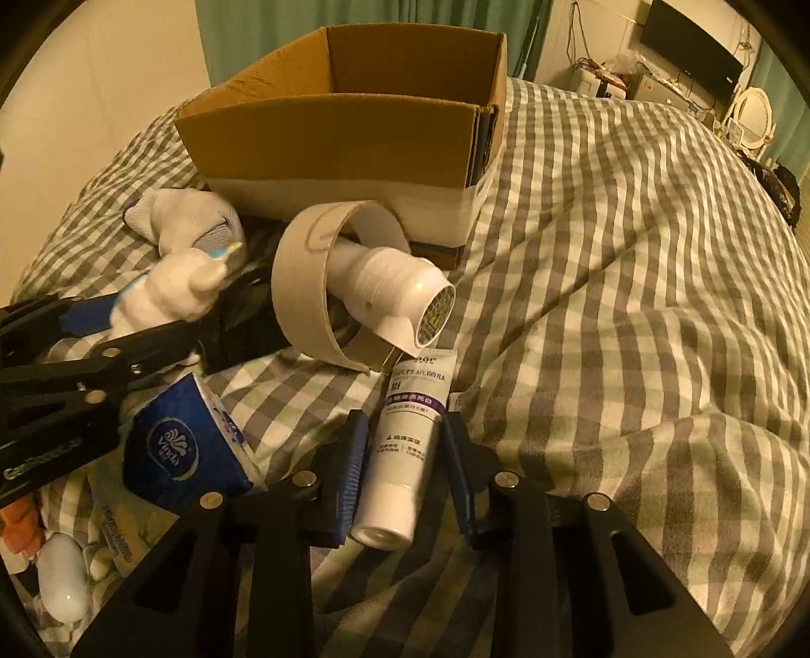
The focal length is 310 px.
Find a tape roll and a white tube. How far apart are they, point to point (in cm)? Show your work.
Tape roll: at (314, 289), depth ≈ 11.0 cm
White tube: at (405, 446), depth ≈ 9.9 cm
Gap in the image plane ≈ 6.3 cm
Depth gap = 11.0 - 9.9 = 1.1 cm
Distance = √(gap in the image plane² + depth gap²) = √(6.3² + 1.1²) = 6.4 cm
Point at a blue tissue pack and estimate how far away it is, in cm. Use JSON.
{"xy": [183, 451], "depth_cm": 8.1}
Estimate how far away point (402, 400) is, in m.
0.11
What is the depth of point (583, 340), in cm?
12.1
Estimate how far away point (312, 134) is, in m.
0.11
